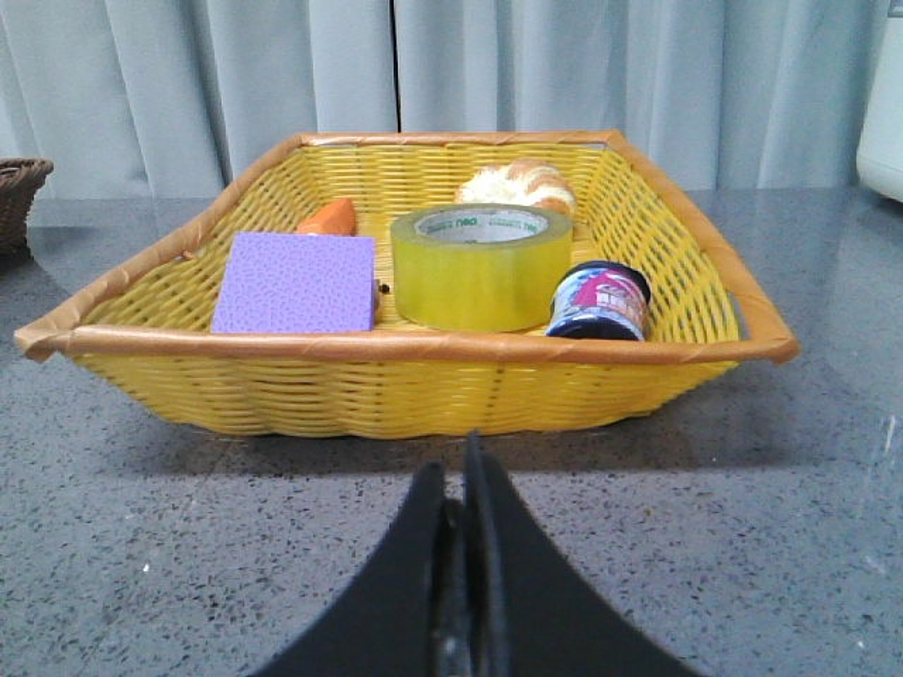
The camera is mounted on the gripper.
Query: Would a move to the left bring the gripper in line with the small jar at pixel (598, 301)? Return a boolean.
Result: False
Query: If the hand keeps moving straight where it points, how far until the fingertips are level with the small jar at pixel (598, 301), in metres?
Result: Along the gripper's pointing direction, the small jar at pixel (598, 301) lies ahead of the fingertips by 0.195 m.
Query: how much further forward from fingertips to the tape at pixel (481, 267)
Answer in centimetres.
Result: The forward offset of the tape at pixel (481, 267) from the gripper's fingertips along the approach axis is 26.5 cm.
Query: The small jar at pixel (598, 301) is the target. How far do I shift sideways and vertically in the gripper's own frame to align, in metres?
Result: The alignment correction needed for the small jar at pixel (598, 301) in the gripper frame is 0.063 m right and 0.029 m down.
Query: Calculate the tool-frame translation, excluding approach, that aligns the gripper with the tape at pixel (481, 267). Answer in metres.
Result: The sideways and vertical offset from the gripper's axis to the tape at pixel (481, 267) is 0.014 m right and 0.033 m down.
